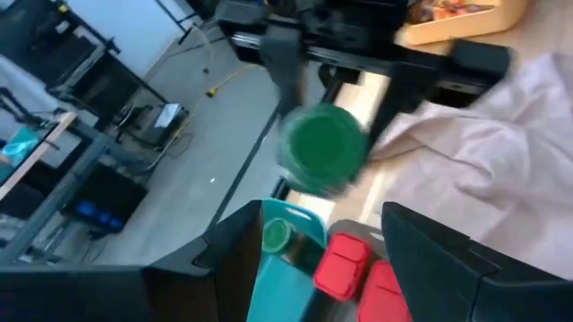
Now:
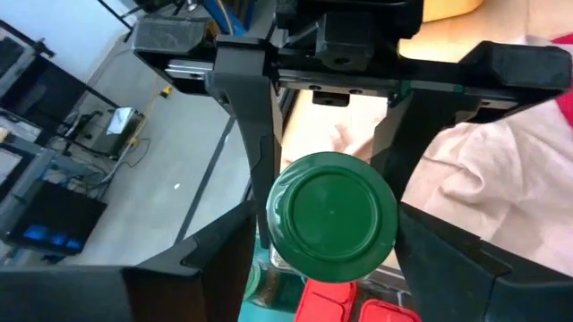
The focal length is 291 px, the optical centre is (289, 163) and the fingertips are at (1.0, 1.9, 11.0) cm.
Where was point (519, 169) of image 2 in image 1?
[528, 167]
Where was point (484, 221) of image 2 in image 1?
[492, 212]
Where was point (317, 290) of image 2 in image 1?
[336, 249]
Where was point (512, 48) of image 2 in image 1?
[474, 44]
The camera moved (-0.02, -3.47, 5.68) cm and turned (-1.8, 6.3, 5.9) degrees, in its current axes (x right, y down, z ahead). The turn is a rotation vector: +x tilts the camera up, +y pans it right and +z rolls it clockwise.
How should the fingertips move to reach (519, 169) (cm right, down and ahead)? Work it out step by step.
In image 1: (528, 167)
Lens distortion: small
Corrected for the turn = (528, 167) rotated by (1.8, -6.3, -5.9) degrees = (478, 137)
Shift in x = 478 - 519 = -41 px
Pixels from centre = 478 - 289 = 189 px
Depth = (focal length * move right - pixels from centre * move ahead) / shift = (291 * (-0.02) - 189 * 5.68) / (-41) = (-5.82 - 1073.52) / (-41) = -1079.34 / (-41) = 26.3 cm
Right of the camera ≈ 21.2 cm
Down from the camera ≈ 0.5 cm
From the fingertips = (right, down, depth) - fingertips = (21.2, 0.5, 26.3) - (1.0, 1.9, 11.0) = (20.2, -1.4, 15.3) cm
Is that point where the fingertips would close? no
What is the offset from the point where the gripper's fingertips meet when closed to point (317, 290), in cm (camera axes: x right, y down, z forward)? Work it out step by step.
In image 1: (336, 249)
Lens distortion: small
Corrected for the turn = (336, 249) rotated by (1.8, -6.3, -5.9) degrees = (311, 235)
Shift in y = 235 - 290 = -55 px
Pixels from centre = 235 - 163 = 72 px
Depth = (focal length * move down - pixels from centre * move ahead) / shift = (291 * (-3.47) - 72 * 5.68) / (-55) = (-1009.77 - 408.96) / (-55) = -1418.73 / (-55) = 25.8 cm
Right of the camera = (x - centre x) * depth / focal length = (317 - 289) * 25.8 / 291 = 2.5 cm
Down from the camera = (y - centre y) * depth / focal length = (290 - 163) * 25.8 / 291 = 11.3 cm
From the fingertips = (right, down, depth) - fingertips = (2.5, 11.3, 25.8) - (1.0, 1.9, 11.0) = (1.5, 9.4, 14.8) cm
Is that point where the fingertips would close? no
